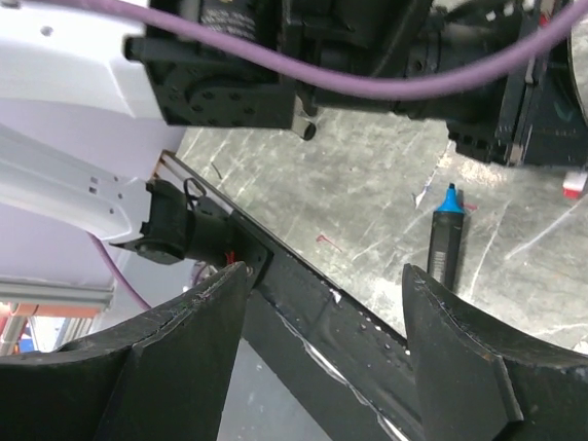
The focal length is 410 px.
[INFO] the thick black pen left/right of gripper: right
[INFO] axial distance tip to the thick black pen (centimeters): 14.4
